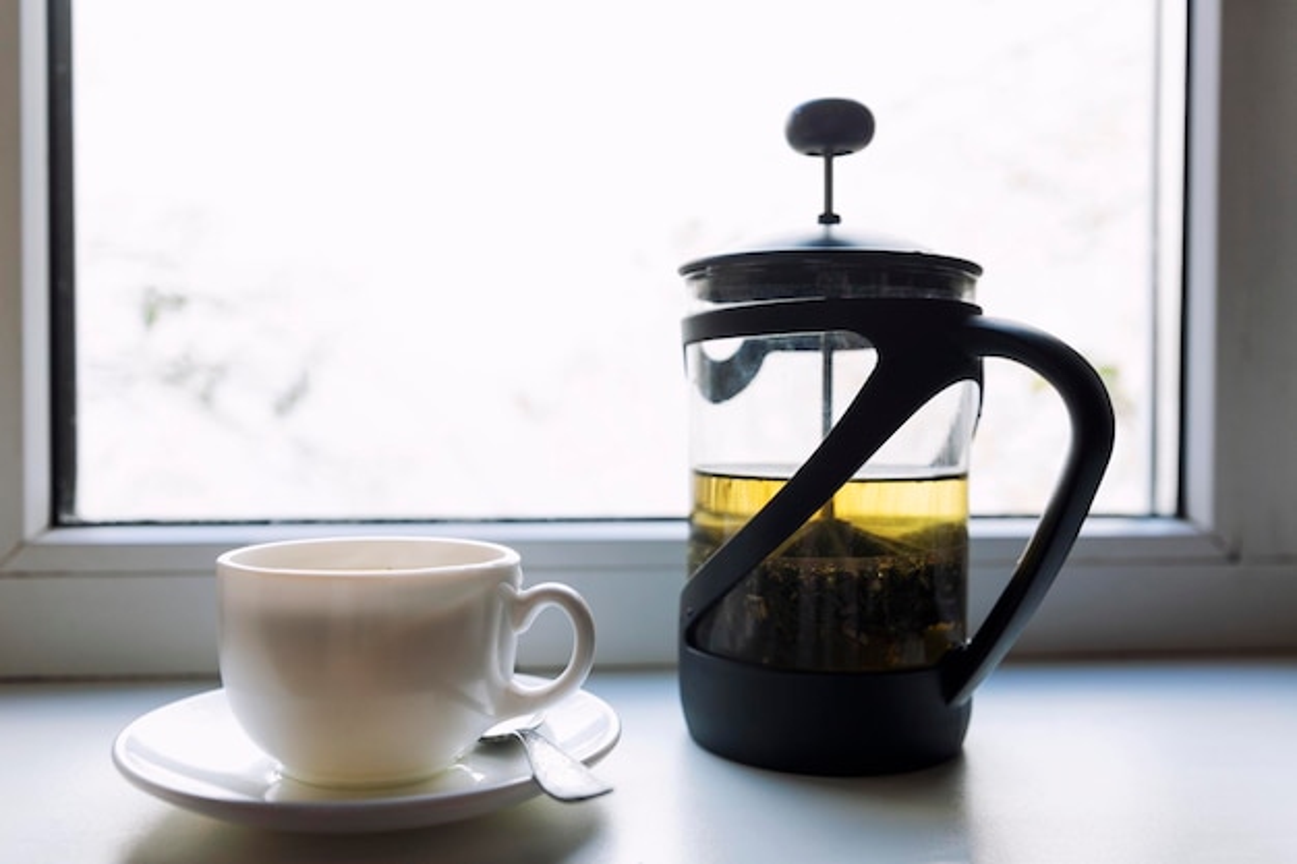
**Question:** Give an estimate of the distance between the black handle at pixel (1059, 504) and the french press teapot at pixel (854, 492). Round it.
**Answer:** 7 centimetres

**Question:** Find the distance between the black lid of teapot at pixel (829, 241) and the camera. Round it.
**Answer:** 53 centimetres

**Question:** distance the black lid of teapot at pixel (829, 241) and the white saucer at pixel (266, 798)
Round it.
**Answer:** 24 centimetres

